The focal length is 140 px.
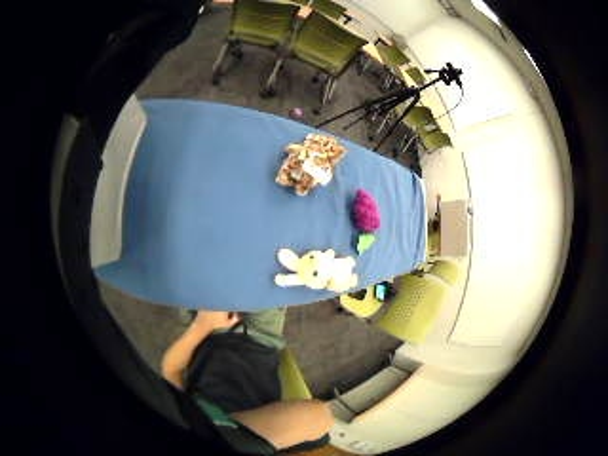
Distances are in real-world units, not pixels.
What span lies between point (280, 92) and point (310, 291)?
166.5cm

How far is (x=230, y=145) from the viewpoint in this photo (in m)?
0.250

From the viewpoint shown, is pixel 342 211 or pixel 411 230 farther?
pixel 411 230

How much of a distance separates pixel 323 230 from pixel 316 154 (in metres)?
0.175

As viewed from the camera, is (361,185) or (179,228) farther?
(361,185)

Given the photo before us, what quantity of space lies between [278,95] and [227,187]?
1424 mm

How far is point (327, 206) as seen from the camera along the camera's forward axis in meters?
0.351

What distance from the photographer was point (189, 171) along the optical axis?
0.699 feet

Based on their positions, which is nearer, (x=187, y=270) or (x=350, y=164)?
(x=187, y=270)

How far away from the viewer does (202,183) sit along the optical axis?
226mm

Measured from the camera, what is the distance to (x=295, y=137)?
0.316m

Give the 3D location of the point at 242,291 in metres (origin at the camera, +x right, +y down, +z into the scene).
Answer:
(-0.135, 0.147, 0.255)

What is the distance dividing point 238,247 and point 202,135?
244mm

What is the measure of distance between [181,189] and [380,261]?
1.886 feet

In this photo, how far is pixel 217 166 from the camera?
239mm

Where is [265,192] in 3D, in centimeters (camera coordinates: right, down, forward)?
(-8.9, -5.5, 28.4)

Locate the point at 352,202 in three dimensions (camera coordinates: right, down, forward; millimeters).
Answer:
(122, -48, 389)

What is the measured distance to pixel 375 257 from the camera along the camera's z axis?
43.1cm

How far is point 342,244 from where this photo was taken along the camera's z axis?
0.369m

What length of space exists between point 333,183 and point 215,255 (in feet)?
1.034

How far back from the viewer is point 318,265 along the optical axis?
0.290 metres

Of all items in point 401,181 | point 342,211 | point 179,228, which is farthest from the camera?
point 401,181

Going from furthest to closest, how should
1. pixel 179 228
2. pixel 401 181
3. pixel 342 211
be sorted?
pixel 401 181 → pixel 342 211 → pixel 179 228
